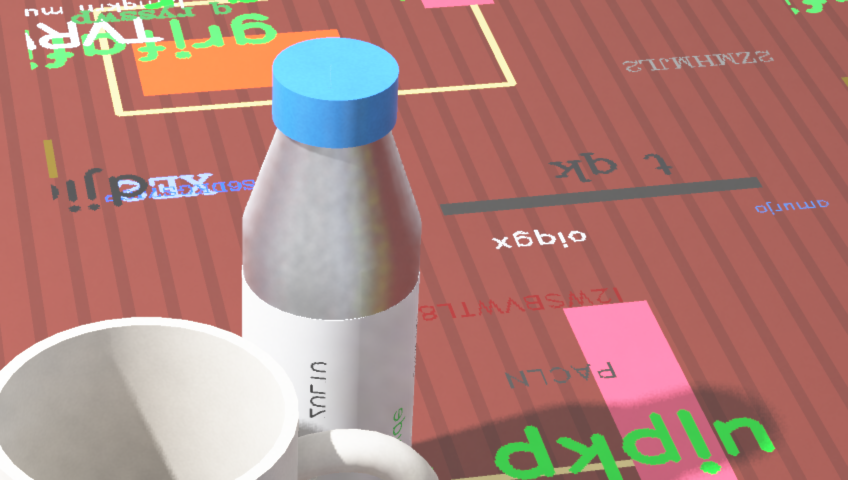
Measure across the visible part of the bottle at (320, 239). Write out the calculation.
Physical size ≈ 4.3 cm
Edges: (243, 236), (420, 244)
Size in the image = √((420 - 243)² + (244 - 236)²) = 177 px
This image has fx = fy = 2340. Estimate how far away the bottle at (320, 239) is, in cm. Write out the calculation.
Depth = focal length · physical size / size in the image = 2340 · 4.3 / 177 = 56.8 cm
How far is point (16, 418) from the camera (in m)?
0.544
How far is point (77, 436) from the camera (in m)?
0.566
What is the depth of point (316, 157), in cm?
55.3
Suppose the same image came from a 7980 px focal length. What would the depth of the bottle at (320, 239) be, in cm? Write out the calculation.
Depth = focal length · physical size / size in the image = 7980 · 4.3 / 177 = 193.9 cm
